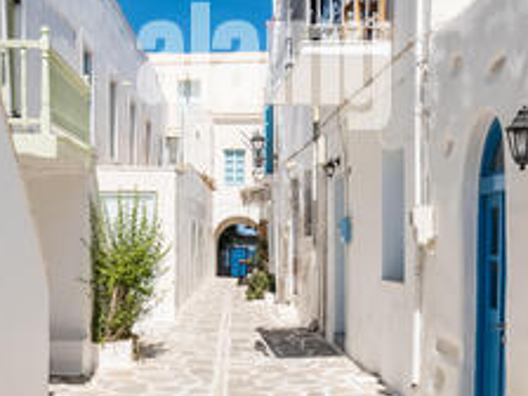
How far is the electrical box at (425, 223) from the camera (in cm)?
778.1
